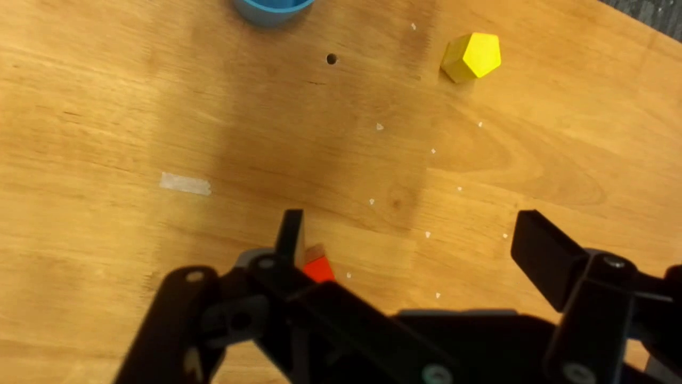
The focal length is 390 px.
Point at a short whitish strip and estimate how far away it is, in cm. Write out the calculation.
Location: (185, 184)
Edges: (161, 179), (210, 189)
Apparent size = √((210 − 161)² + (189 − 179)²) = 50 px
Actual size ≈ 4.2 cm
Depth = focal length × actual size / apparent size = 390 × 4.2 / 50 = 32.8 cm
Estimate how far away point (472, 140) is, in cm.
40.8
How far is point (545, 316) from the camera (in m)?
0.46
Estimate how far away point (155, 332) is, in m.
0.09
